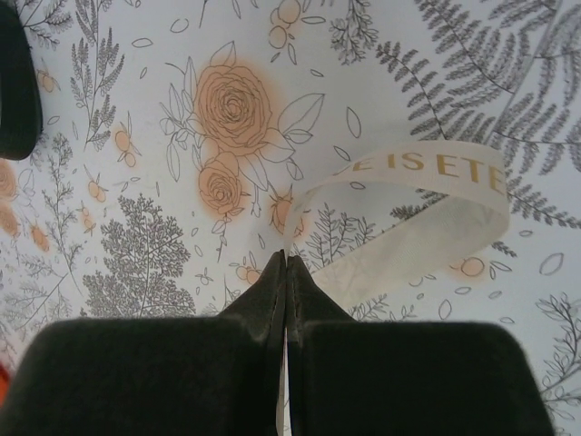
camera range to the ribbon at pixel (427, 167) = 12.8 cm
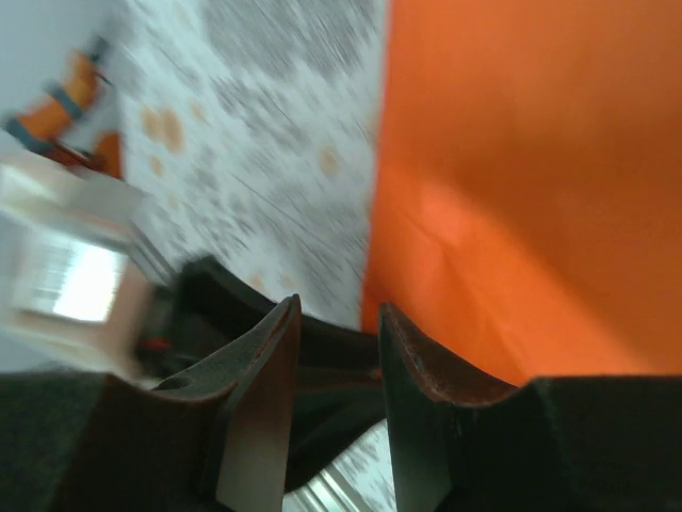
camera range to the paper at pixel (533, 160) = 15.9 cm
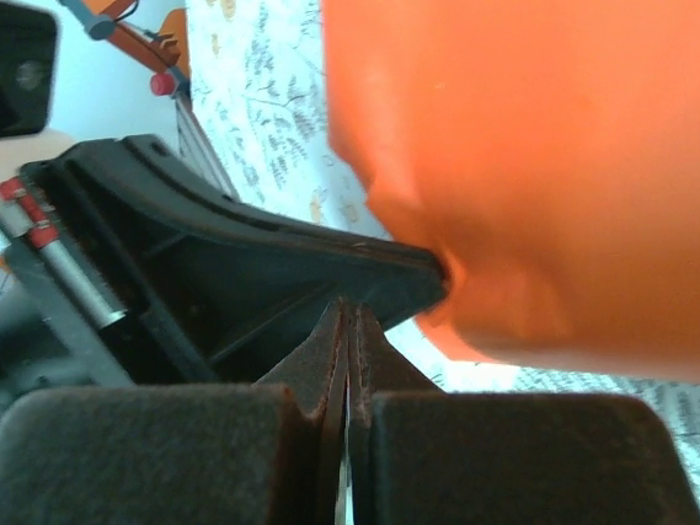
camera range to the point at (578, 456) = 3.2 cm
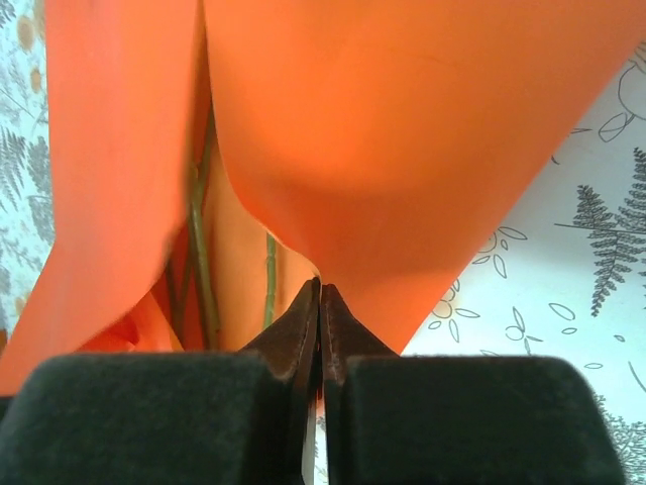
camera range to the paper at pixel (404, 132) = 16.5 cm
